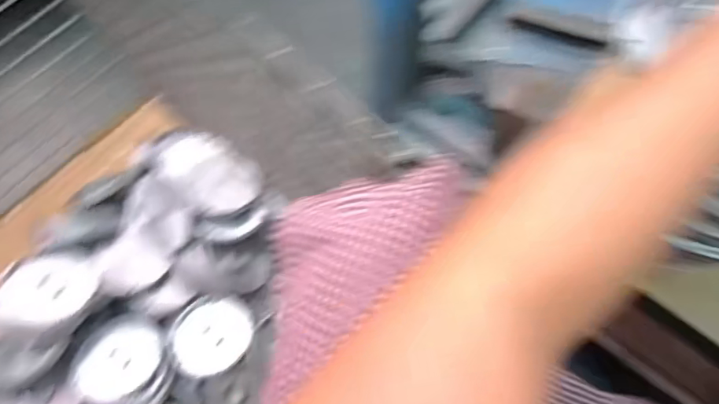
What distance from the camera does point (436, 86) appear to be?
0.601 metres

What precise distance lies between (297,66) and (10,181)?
0.725 meters

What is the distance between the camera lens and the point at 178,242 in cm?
94.5

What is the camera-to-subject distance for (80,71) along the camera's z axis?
1098mm

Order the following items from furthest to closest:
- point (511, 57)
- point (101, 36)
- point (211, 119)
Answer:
point (211, 119), point (101, 36), point (511, 57)

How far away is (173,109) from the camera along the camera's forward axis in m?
1.227

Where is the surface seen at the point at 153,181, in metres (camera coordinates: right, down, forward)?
(-0.415, -0.042, 1.023)

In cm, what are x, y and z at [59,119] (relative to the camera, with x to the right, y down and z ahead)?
(-64.9, -17.8, 110.2)

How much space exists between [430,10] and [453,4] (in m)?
0.031

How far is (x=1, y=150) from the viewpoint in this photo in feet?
3.485

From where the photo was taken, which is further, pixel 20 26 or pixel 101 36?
pixel 101 36

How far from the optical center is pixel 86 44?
3.556 feet

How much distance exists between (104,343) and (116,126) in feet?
1.694

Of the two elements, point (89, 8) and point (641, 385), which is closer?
point (641, 385)

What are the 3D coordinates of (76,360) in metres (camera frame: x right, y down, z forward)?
(-0.492, 0.276, 0.887)

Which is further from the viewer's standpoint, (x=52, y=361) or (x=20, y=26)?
(x=20, y=26)

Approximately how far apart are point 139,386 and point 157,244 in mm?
250

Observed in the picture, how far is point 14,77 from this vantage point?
1017 millimetres

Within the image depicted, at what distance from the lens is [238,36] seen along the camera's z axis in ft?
4.183

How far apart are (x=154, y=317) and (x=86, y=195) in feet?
1.014

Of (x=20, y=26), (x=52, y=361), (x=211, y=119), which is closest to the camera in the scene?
(x=52, y=361)

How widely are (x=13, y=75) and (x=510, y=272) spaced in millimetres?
1129

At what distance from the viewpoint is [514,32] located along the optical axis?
25.67 inches
